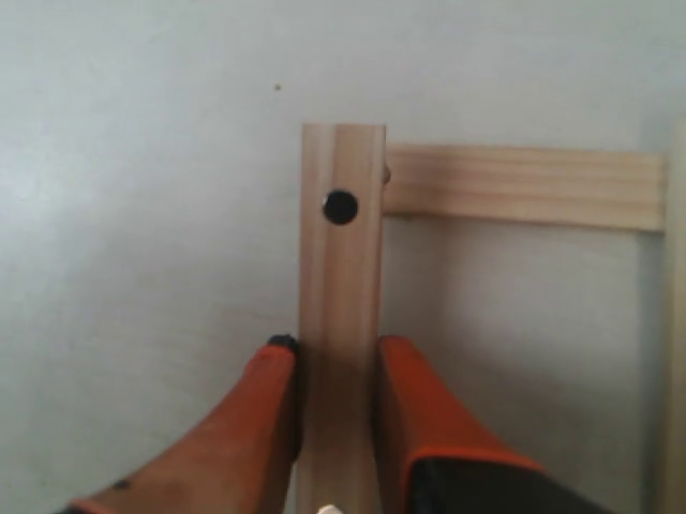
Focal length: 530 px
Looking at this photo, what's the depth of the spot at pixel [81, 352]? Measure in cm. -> About 16.0 centimetres
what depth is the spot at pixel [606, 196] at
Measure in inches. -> About 4.7 inches
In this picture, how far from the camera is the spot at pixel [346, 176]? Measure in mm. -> About 100 millimetres
